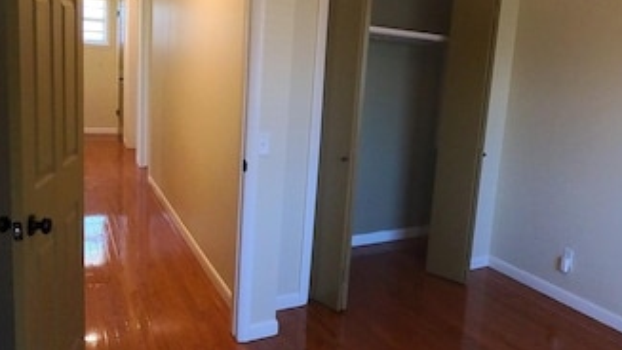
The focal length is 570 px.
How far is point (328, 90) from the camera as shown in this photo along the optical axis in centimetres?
334

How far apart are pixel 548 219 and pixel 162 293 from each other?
250 cm

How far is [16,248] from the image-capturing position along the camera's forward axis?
1914 millimetres

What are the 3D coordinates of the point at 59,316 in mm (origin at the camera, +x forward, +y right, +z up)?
(2389, -909, -528)

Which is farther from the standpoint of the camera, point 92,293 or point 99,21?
point 99,21

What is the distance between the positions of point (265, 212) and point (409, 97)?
2.02 metres

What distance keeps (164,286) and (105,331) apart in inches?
24.3

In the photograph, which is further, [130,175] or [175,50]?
[130,175]

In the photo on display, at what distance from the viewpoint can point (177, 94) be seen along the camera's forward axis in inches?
192

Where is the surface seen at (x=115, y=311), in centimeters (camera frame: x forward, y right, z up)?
(345, -104, -74)

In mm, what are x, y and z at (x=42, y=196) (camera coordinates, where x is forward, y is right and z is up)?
(2088, -851, -67)

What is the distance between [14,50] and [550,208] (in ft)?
10.2

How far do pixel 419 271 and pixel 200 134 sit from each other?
6.01 feet

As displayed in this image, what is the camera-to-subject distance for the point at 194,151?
4.36 metres

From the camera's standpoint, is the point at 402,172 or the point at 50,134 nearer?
the point at 50,134

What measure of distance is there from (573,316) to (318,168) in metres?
1.86

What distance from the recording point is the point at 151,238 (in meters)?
4.68

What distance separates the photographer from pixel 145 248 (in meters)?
4.47

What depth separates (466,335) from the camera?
3158 millimetres

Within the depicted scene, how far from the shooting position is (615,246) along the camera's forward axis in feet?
10.5

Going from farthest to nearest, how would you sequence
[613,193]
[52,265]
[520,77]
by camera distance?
1. [520,77]
2. [613,193]
3. [52,265]

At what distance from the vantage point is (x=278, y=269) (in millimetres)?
3308

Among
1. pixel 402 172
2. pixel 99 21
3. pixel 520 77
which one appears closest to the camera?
pixel 520 77
